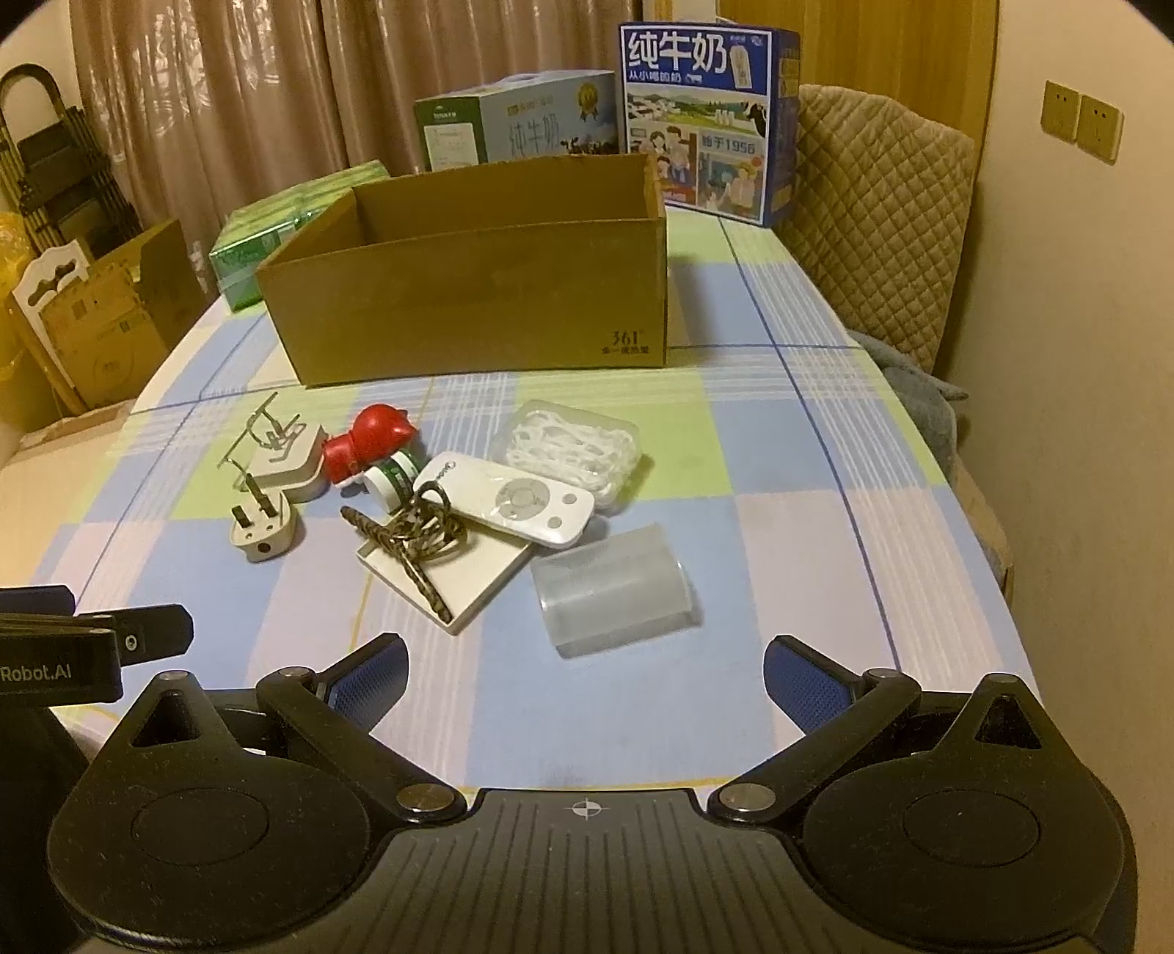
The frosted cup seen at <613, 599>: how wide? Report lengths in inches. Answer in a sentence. The breadth of the frosted cup seen at <613, 599> is about 3.0 inches.
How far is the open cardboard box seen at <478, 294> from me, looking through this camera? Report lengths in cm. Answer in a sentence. The depth of the open cardboard box seen at <478, 294> is 38.6 centimetres.
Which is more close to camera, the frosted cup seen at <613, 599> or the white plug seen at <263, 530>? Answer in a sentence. Comparing the frosted cup seen at <613, 599> and the white plug seen at <263, 530>, the smaller distance from the camera belongs to the frosted cup.
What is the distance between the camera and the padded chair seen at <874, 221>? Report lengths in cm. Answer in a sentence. Measured from the camera, the padded chair seen at <874, 221> is 69.3 centimetres away.
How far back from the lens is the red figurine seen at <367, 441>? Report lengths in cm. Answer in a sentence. From the viewpoint of this photo, the red figurine seen at <367, 441> is 35.0 centimetres away.
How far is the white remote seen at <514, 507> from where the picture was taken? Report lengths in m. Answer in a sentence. In camera coordinates, the white remote seen at <514, 507> has a depth of 0.311 metres.
